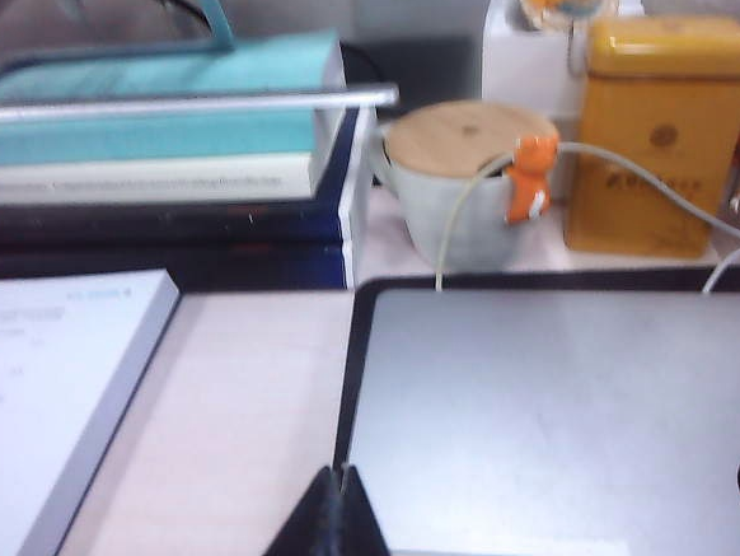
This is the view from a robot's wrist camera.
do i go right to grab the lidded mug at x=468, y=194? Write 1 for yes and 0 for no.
1
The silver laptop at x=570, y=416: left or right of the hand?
right
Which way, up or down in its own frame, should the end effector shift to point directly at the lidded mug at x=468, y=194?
down
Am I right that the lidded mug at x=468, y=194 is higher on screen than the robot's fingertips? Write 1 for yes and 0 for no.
1
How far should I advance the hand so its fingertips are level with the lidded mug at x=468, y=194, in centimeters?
about 21.8 centimeters
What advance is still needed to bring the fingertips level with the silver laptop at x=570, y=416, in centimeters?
about 10.2 centimeters
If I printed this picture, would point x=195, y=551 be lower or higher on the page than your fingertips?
lower
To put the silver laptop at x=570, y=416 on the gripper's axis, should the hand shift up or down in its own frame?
down
